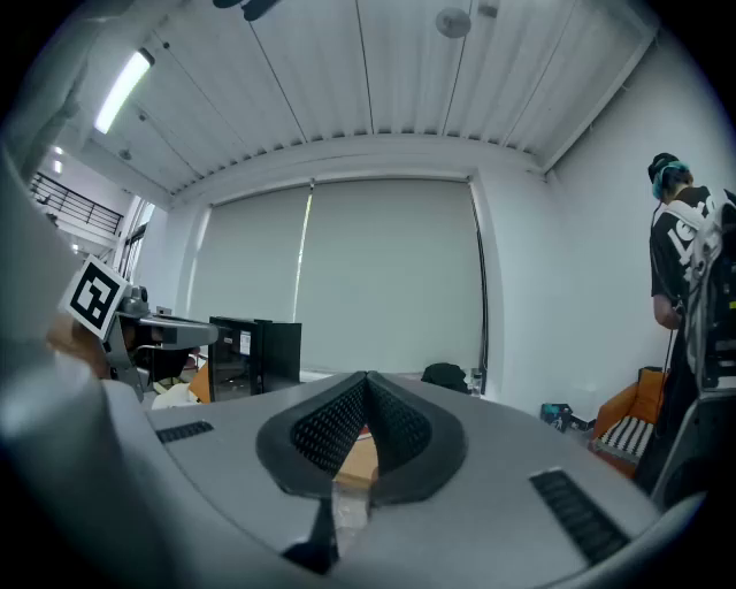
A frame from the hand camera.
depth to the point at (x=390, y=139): 142 cm
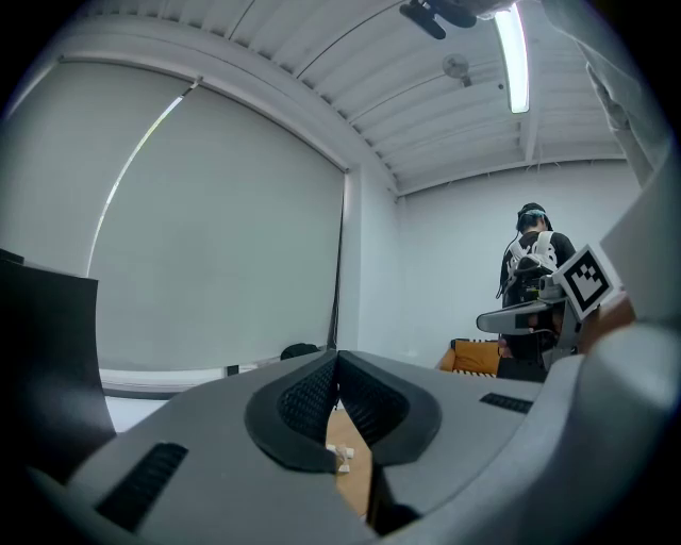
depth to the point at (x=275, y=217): 104 cm
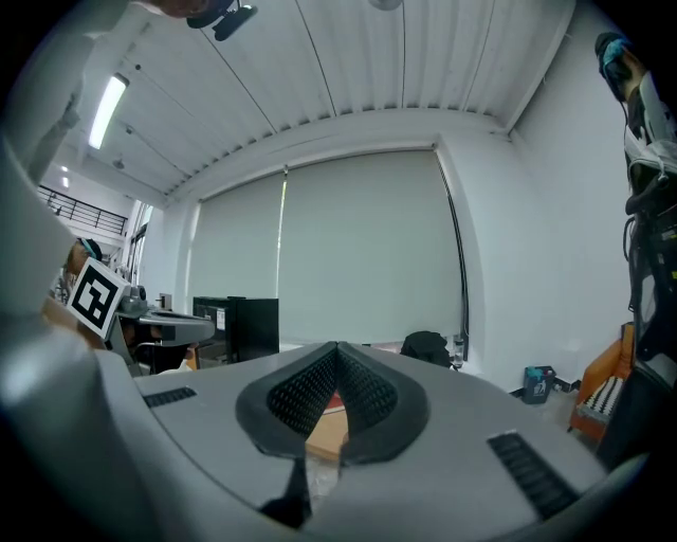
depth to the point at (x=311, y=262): 143 cm
